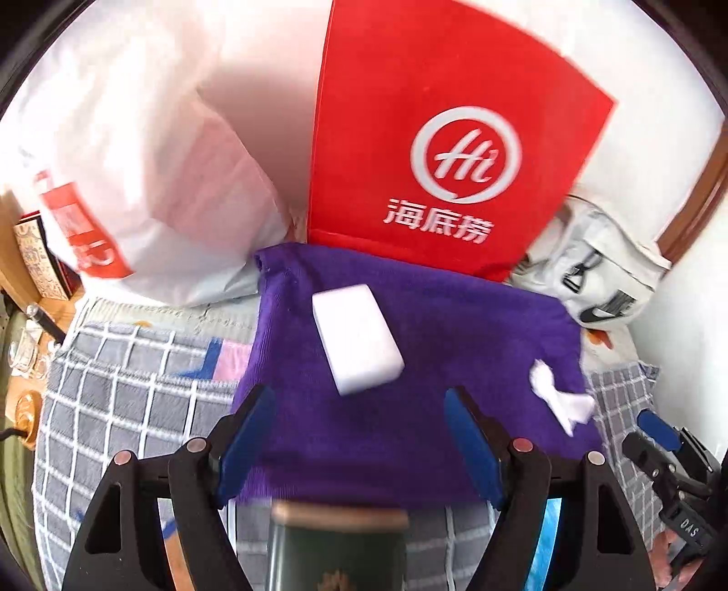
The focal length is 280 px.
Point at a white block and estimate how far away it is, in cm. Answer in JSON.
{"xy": [362, 353], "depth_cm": 20.3}
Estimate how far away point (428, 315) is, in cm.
27.5
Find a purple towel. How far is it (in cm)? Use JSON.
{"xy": [380, 446], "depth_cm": 19.8}
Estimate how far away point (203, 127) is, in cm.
12.0
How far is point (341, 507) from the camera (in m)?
0.13
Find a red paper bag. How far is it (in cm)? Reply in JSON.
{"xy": [456, 132], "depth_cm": 15.6}
